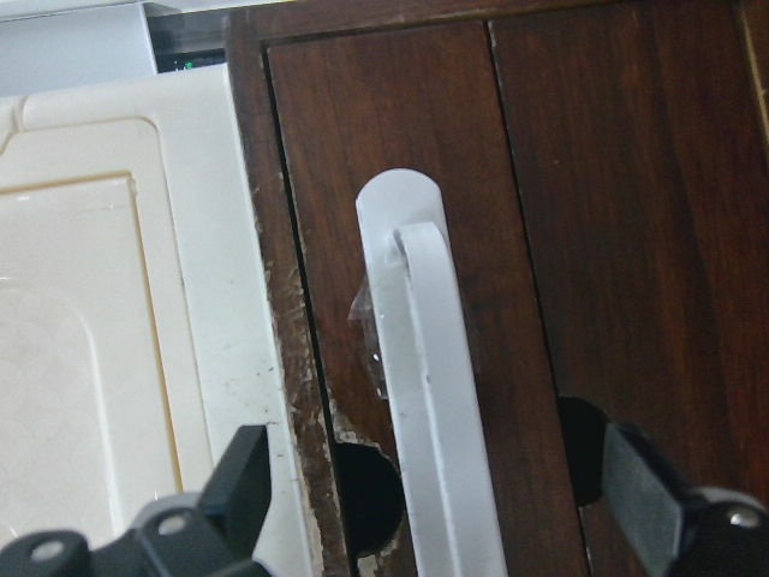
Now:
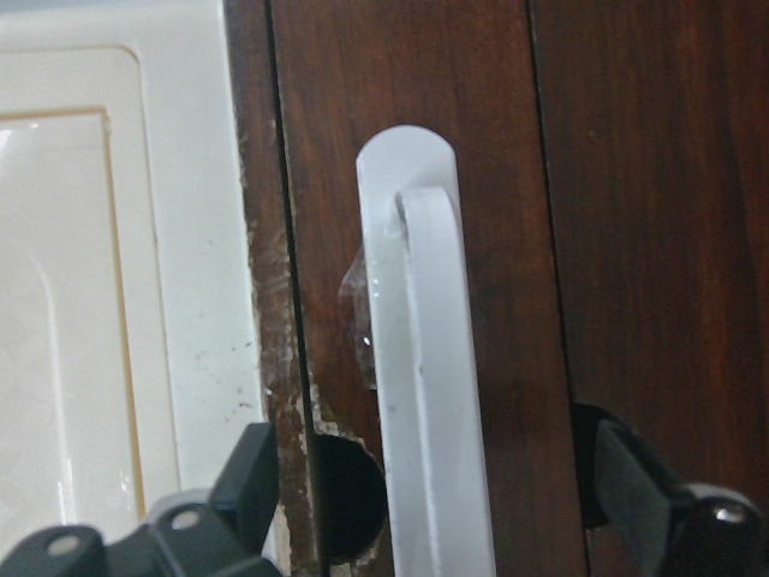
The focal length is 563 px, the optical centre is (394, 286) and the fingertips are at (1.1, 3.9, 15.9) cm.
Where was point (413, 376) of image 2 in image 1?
[421, 384]
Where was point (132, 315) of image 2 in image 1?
[166, 352]
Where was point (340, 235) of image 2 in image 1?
[346, 266]
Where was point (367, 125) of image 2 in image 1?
[362, 170]
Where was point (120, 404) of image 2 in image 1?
[161, 432]
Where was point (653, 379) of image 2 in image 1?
[626, 370]
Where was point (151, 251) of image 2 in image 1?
[180, 294]
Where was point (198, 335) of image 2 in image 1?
[227, 365]
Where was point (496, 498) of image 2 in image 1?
[499, 484]
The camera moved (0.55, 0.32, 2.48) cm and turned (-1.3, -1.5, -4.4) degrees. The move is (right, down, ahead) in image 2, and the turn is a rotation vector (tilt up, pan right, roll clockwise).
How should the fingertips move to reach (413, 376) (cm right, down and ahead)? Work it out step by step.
In image 1: (421, 384)
Lens distortion: small, but the point shifts too little to triangulate reliably
Estimated depth ≈ 15.8 cm
Right of the camera = (x - centre x) · depth / focal length = (413 - 394) · 15.8 / 563 = 0.5 cm
Down from the camera = (y - centre y) · depth / focal length = (376 - 286) · 15.8 / 563 = 2.5 cm
Offset = (right, down, depth) - fingertips = (0.5, 2.5, 15.8) - (1.1, 3.9, 15.9) = (-0.6, -1.4, -0.1) cm
Between the fingers? maybe
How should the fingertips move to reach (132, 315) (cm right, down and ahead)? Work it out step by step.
In image 1: (166, 352)
Lens distortion: small
Without the rotation = (166, 352) rotated by (1.3, 1.5, 4.4) degrees = (180, 322)
Disparity in x = 180 - 132 = 48 px
Pixels from centre = 180 - 394 = -214 px
Depth = (focal length · move right - pixels from centre · move ahead) / disparity = (563 · 0.55 - (-214) · 2.48) / 48 = (309.65 - (-530.72)) / 48 = 840.37 / 48 = 17.5 cm
Right of the camera = (x - centre x) · depth / focal length = (132 - 394) · 17.5 / 563 = -8.1 cm
Down from the camera = (y - centre y) · depth / focal length = (315 - 286) · 17.5 / 563 = 0.9 cm
Offset = (right, down, depth) - fingertips = (-8.1, 0.9, 17.5) - (1.1, 3.9, 15.9) = (-9.2, -3.0, 1.6) cm
Between the fingers? no
